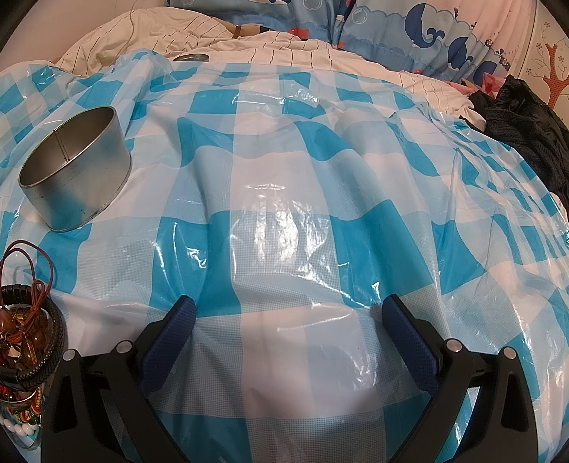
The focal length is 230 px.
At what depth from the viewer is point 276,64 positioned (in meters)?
0.474

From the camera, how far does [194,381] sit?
0.246ft

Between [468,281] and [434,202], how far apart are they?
0.068 meters

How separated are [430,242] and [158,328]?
147 millimetres

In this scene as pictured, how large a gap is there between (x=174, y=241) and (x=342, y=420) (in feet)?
0.392

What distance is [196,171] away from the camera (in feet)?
0.464

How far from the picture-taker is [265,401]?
0.241ft

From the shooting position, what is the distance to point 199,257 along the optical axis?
0.112 m

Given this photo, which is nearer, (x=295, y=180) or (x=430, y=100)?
(x=295, y=180)

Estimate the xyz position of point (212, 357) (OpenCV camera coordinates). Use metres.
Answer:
(-0.031, 0.053, 0.083)

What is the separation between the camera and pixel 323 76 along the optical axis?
1.119ft

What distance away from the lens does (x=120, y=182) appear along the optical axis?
135 millimetres

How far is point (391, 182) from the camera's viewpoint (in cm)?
13.8

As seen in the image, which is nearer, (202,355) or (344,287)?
(202,355)

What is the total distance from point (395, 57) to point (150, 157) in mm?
941

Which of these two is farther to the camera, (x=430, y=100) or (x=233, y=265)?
(x=430, y=100)

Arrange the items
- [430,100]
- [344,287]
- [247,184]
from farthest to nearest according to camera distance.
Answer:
1. [430,100]
2. [247,184]
3. [344,287]

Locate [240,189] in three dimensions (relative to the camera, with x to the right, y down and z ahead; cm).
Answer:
(-2.4, -2.3, 12.3)

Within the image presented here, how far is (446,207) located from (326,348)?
0.502 ft

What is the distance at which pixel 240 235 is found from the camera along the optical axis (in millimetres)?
108

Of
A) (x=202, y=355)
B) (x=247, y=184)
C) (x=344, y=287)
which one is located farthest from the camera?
(x=247, y=184)

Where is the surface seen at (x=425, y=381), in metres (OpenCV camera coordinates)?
(0.051, 0.055, 0.058)

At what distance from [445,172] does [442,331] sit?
17.0 centimetres
